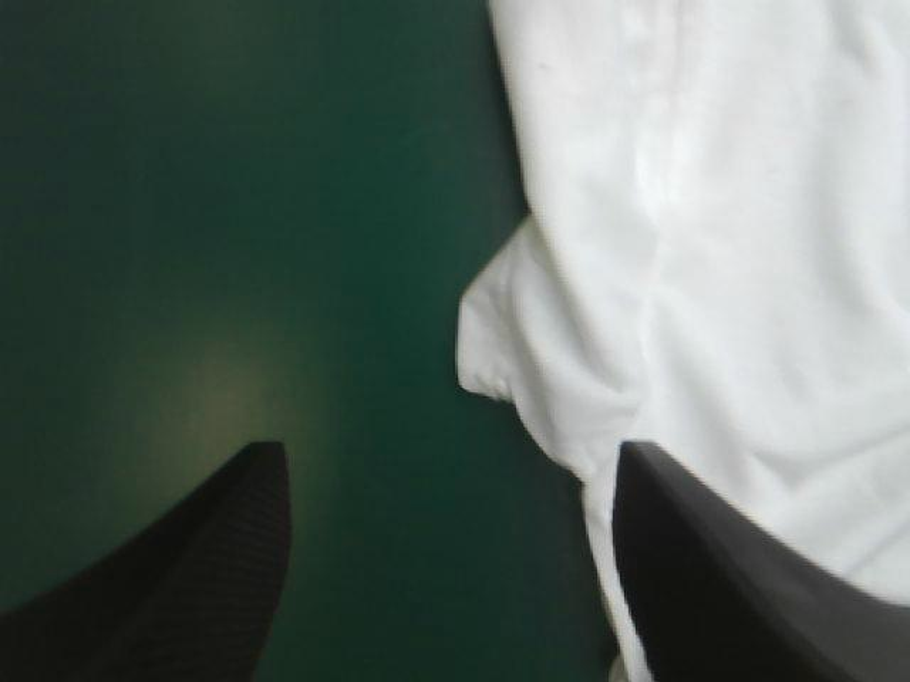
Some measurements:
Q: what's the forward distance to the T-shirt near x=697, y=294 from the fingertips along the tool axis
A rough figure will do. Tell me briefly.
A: 14 cm more.
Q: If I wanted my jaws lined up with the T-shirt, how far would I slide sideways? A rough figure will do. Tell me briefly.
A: About 9 cm right.
